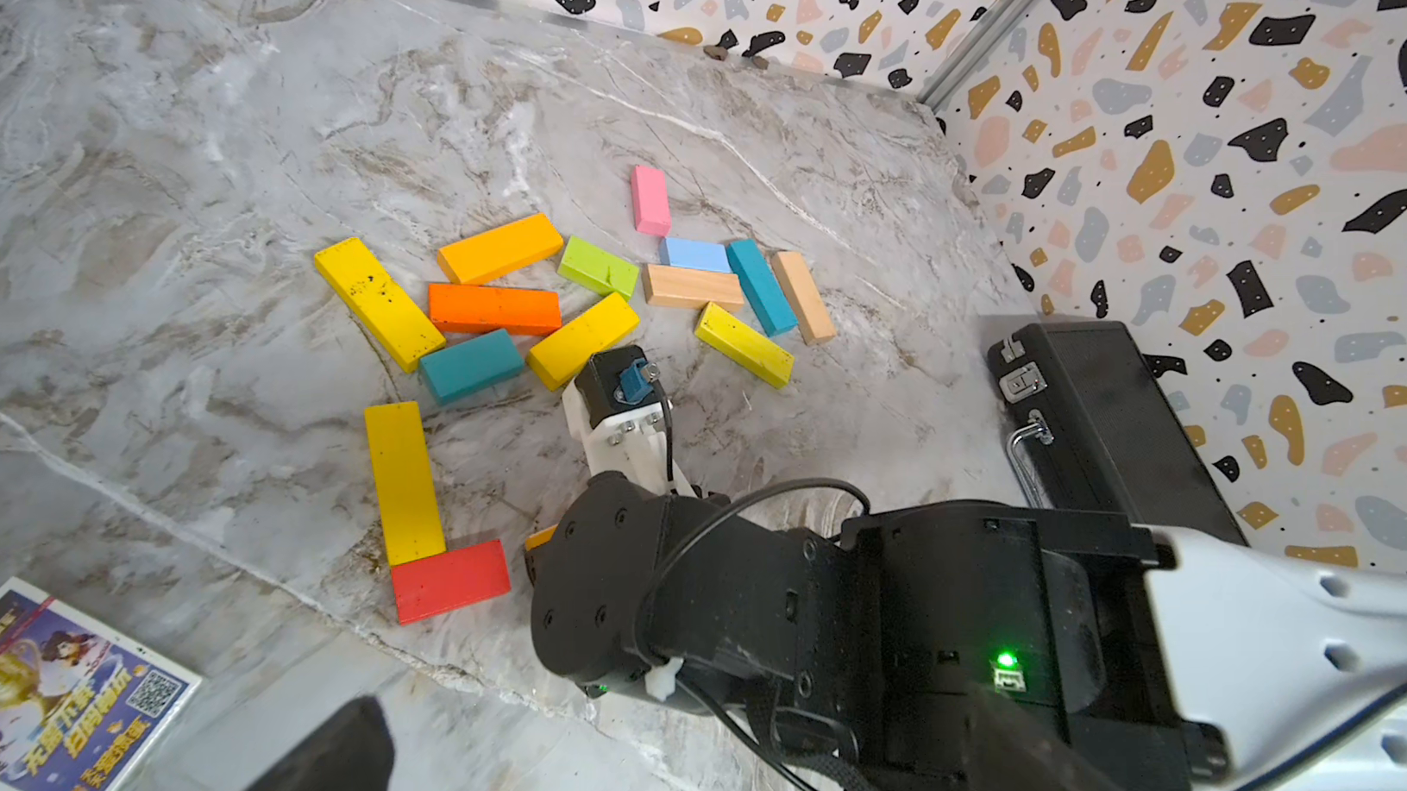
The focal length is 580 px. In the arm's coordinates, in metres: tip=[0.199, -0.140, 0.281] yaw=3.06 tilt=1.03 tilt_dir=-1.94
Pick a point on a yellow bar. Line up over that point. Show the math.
Yellow bar: at (411, 521)
Going straight down, the gripper lands at: (459, 729)
Gap right in the picture ≈ -0.044 m
Gap up in the picture ≈ 0.097 m
Picture right, in the arm's axes = (cos(yaw), sin(yaw)) = (cos(3.06), sin(3.06)) = (-0.997, 0.082)
Picture up, in the arm's axes = (-sin(yaw), cos(yaw)) = (-0.082, -0.997)
Move = gap right · picture right + gap up · picture up = -0.044 · (-0.997, 0.082) + 0.097 · (-0.082, -0.997) = (0.036, -0.100) m
Goal = tip + move = (0.199, -0.140) + (0.036, -0.100) = (0.235, -0.240) m
Distance to move = √(0.036² + (-0.100)²) = 0.106 m
Lined up to begin with (within 0.02 m)? 0.106 ≥ 0.02, so no
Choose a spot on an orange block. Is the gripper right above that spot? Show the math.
Orange block: at (468, 310)
Going straight down, the gripper lands at: (459, 729)
Gap right in the picture ≈ -0.034 m
Gap up in the picture ≈ 0.235 m
Picture right, in the arm's axes = (cos(yaw), sin(yaw)) = (cos(3.06), sin(3.06)) = (-0.997, 0.082)
Picture up, in the arm's axes = (-sin(yaw), cos(yaw)) = (-0.082, -0.997)
Move = gap right · picture right + gap up · picture up = -0.034 · (-0.997, 0.082) + 0.235 · (-0.082, -0.997) = (0.015, -0.237) m
Goal = tip + move = (0.199, -0.140) + (0.015, -0.237) = (0.214, -0.377) m
Distance to move = √(0.015² + (-0.237)²) = 0.237 m
Lined up (within 0.02 m)? 0.237 ≥ 0.02, so no
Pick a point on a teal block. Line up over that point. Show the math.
Teal block: at (468, 367)
Going straight down, the gripper lands at: (459, 729)
Gap right in the picture ≈ -0.028 m
Gap up in the picture ≈ 0.194 m
Picture right, in the arm's axes = (cos(yaw), sin(yaw)) = (cos(3.06), sin(3.06)) = (-0.997, 0.082)
Picture up, in the arm's axes = (-sin(yaw), cos(yaw)) = (-0.082, -0.997)
Move = gap right · picture right + gap up · picture up = -0.028 · (-0.997, 0.082) + 0.194 · (-0.082, -0.997) = (0.012, -0.196) m
Goal = tip + move = (0.199, -0.140) + (0.012, -0.196) = (0.211, -0.336) m
Distance to move = √(0.012² + (-0.196)²) = 0.196 m
Lined up to begin with (within 0.02 m)? 0.196 ≥ 0.02, so no
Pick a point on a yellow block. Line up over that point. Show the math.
Yellow block: at (348, 262)
Going straight down, the gripper lands at: (459, 729)
Gap right in the picture ≈ -0.112 m
Gap up in the picture ≈ 0.248 m
Picture right, in the arm's axes = (cos(yaw), sin(yaw)) = (cos(3.06), sin(3.06)) = (-0.997, 0.082)
Picture up, in the arm's axes = (-sin(yaw), cos(yaw)) = (-0.082, -0.997)
Move = gap right · picture right + gap up · picture up = -0.112 · (-0.997, 0.082) + 0.248 · (-0.082, -0.997) = (0.091, -0.256) m
Goal = tip + move = (0.199, -0.140) + (0.091, -0.256) = (0.290, -0.396) m
Distance to move = √(0.091² + (-0.256)²) = 0.272 m
Lined up to begin with (within 0.02 m)? 0.272 ≥ 0.02, so no
